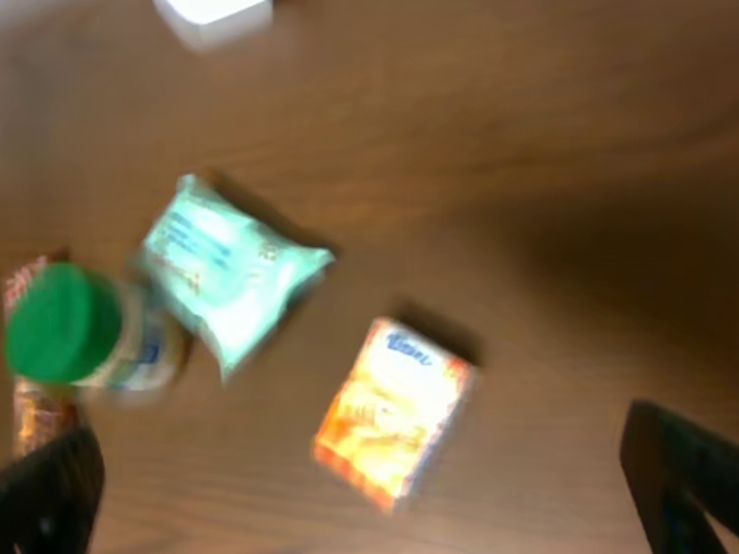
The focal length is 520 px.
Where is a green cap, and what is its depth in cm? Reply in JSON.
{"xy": [62, 330], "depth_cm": 27.0}
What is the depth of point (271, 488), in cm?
28.6
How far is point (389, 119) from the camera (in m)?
0.326
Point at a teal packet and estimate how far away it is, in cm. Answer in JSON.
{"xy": [229, 270], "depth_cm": 30.4}
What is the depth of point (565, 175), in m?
0.273
